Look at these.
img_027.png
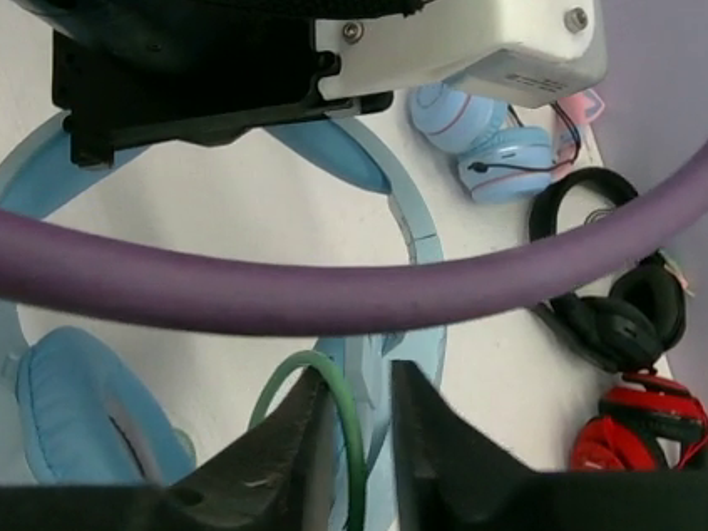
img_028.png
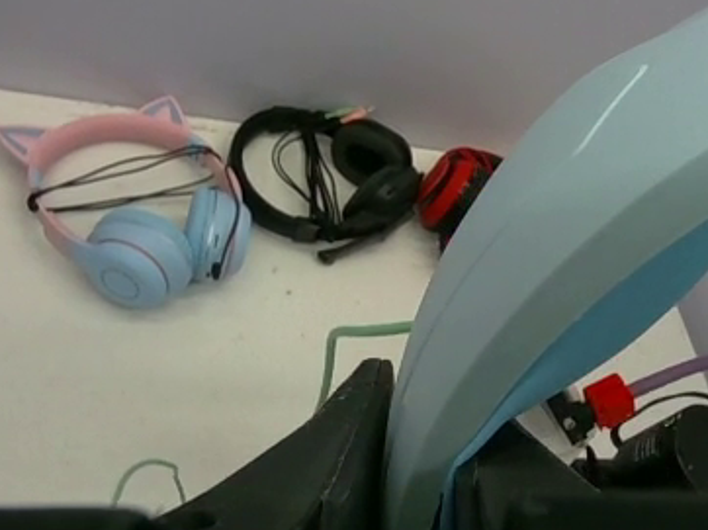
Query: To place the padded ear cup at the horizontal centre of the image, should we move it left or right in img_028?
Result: Right
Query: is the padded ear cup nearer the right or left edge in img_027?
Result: Right
